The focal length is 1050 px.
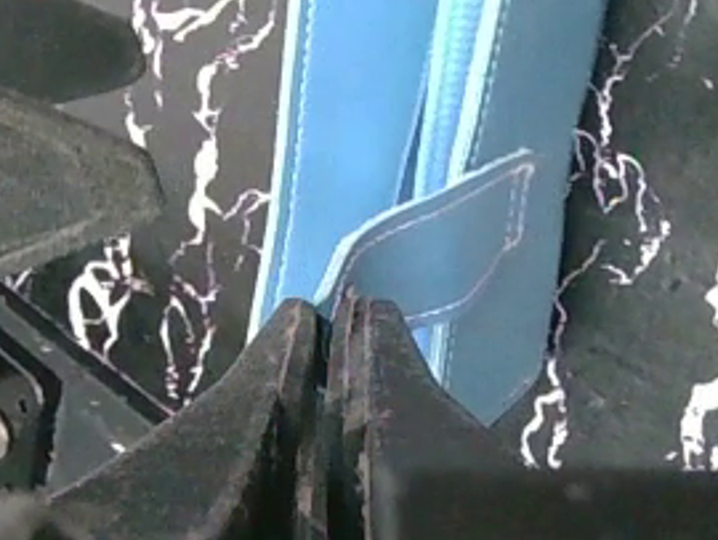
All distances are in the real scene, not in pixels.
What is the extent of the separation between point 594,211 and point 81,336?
0.211m

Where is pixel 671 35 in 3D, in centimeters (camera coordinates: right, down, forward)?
(7.1, -5.3, 23.2)

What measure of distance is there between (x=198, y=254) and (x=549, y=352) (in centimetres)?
12.6

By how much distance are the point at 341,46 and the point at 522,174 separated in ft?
0.139

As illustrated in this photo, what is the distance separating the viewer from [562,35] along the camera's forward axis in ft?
0.688

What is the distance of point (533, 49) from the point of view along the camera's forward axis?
0.648 ft

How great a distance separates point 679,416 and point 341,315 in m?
0.137

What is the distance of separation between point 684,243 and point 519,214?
5.6 cm

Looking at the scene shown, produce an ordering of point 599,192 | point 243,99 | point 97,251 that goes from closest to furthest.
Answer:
1. point 599,192
2. point 243,99
3. point 97,251

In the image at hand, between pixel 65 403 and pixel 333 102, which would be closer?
pixel 333 102

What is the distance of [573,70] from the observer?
0.223 m

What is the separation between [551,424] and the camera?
10.69 inches

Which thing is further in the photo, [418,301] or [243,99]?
[243,99]

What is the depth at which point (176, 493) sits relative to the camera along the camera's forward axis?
82mm

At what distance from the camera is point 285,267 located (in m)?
0.212

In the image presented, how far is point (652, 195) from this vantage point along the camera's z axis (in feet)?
0.794

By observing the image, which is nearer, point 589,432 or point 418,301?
point 418,301

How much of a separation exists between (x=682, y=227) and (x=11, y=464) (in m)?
0.295

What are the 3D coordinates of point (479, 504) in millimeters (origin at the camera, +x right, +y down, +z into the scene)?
(4, 8, 36)

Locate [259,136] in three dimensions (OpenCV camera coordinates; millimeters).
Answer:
(-30, -40, 314)

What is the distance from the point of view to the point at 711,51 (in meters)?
0.227

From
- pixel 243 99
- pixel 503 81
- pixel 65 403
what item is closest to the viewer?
pixel 503 81

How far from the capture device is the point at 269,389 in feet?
0.357
